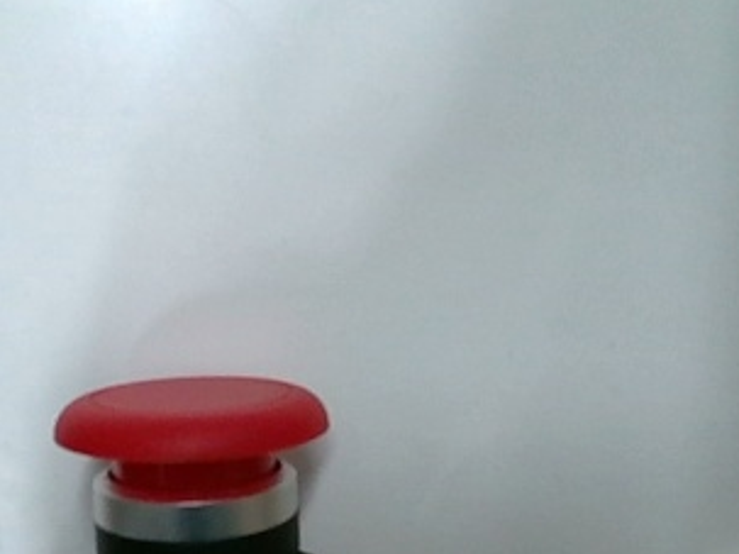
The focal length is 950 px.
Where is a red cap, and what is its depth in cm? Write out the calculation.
Position in the image: (196, 438)
Opposite edges: (62, 445), (325, 431)
Size in pixels = √((325 − 62)² + (445 − 431)²) = 263 px
Actual size ≈ 3.8 cm
Depth = focal length × actual size ÷ size in pixels = 950 × 3.8 ÷ 263 = 13.7 cm
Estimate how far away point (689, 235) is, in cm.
16.6
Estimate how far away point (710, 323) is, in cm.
16.9
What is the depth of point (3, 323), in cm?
17.0
